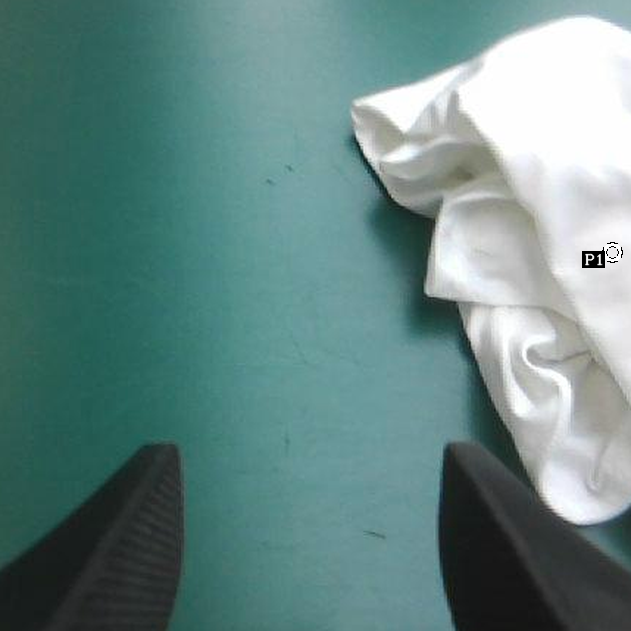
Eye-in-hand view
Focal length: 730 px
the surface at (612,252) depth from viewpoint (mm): 286
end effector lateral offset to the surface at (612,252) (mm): 118 right
